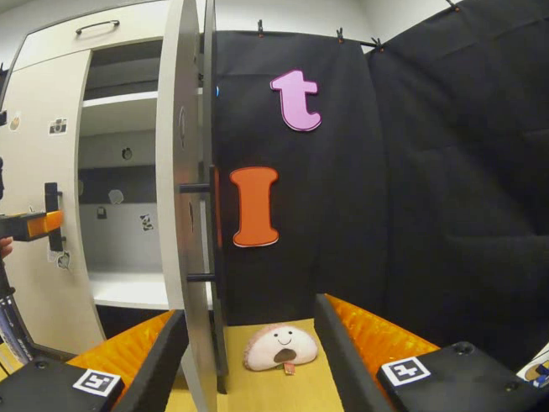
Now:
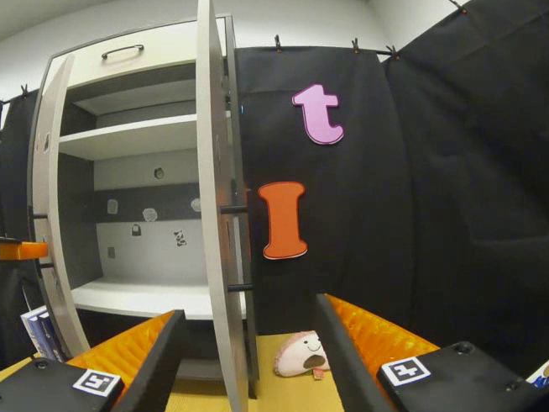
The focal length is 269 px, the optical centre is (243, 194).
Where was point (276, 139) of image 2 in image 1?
[251, 123]
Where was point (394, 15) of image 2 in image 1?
[383, 9]
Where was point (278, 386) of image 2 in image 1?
[248, 381]
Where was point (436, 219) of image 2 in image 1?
[412, 212]
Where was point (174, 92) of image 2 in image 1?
[148, 71]
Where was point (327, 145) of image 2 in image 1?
[303, 132]
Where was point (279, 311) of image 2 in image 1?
[248, 302]
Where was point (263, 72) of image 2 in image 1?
[242, 55]
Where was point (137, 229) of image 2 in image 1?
[102, 211]
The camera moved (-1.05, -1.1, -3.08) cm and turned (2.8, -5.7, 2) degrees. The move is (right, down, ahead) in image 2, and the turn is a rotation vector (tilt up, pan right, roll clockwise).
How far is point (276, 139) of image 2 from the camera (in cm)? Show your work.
In image 1: (251, 123)
Lens distortion: too large to triangulate
Depth by eye ≈ 95.9 cm
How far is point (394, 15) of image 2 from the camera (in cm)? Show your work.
In image 1: (383, 9)
Lens distortion: too large to triangulate
Depth by eye ≈ 131.8 cm
